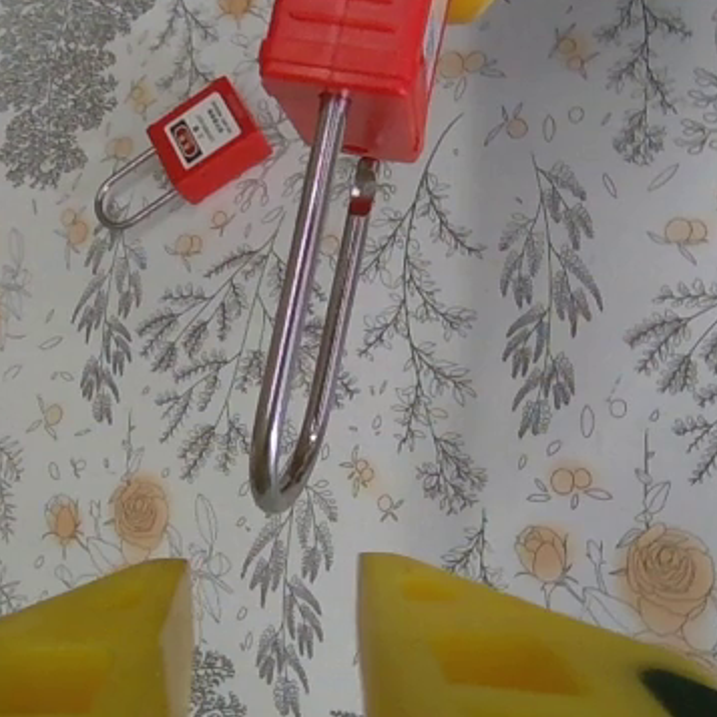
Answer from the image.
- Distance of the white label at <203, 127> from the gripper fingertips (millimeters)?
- That's about 282 mm.
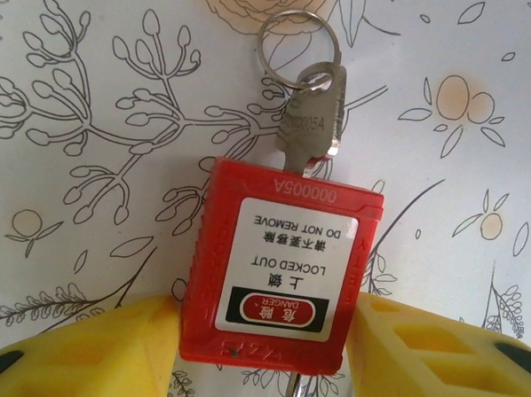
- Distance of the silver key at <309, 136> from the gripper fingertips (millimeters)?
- That's about 49 mm.
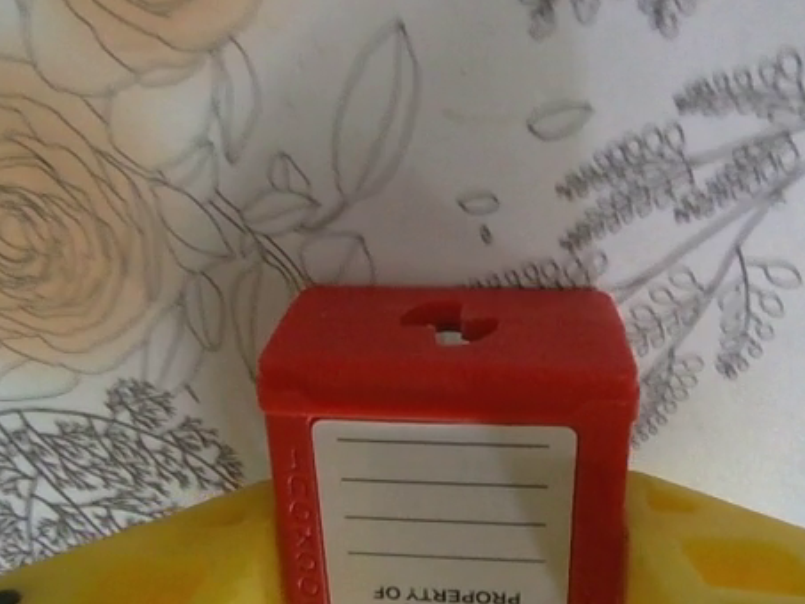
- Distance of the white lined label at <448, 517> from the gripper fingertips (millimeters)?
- That's about 18 mm.
